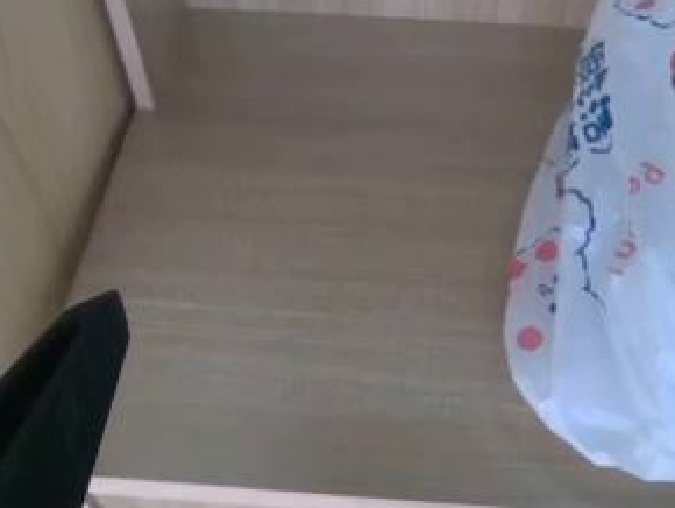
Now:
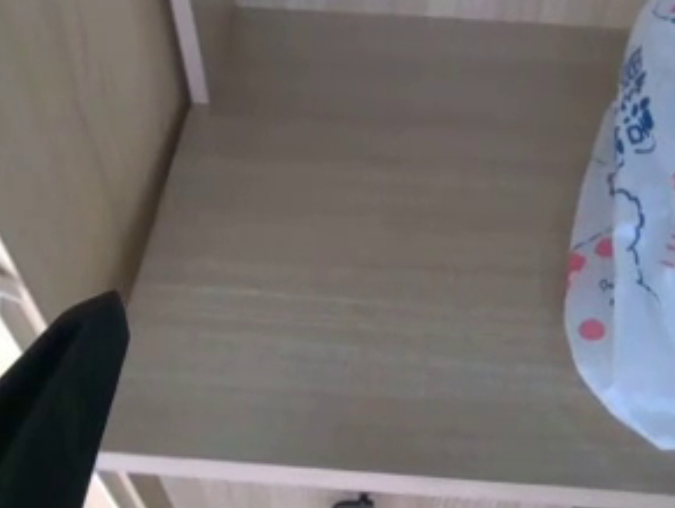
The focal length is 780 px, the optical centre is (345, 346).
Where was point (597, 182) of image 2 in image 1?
[546, 183]
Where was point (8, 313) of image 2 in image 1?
out of view
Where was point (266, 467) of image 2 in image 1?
[192, 487]
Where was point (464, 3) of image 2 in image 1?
[419, 3]
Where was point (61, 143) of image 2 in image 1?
out of view
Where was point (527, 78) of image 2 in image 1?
[482, 79]
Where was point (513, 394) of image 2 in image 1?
[449, 410]
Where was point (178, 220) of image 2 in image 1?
[116, 229]
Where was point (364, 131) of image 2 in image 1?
[311, 136]
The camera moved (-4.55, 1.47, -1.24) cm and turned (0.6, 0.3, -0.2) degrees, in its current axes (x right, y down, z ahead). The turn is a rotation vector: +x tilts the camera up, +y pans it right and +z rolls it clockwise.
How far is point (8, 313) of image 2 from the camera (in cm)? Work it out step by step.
Same point in image 1: out of view, so can't triangulate
Depth by eye ≈ 44.5 cm
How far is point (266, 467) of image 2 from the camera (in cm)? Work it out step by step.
Same point in image 1: (192, 487)
Lens distortion: small
Without the rotation = (192, 487) rotated by (-0.6, -0.3, 0.2) degrees = (187, 495)
Shift in x = 187 - 266 = -79 px
Pixels from centre = 187 - 345 = -158 px
Depth = (focal length * move right - pixels from centre * move ahead) / shift = (780 * (-4.55) - (-158) * (-1.24)) / (-79) = (-3549 - 195.92) / (-79) = -3744.92 / (-79) = 47.4 cm
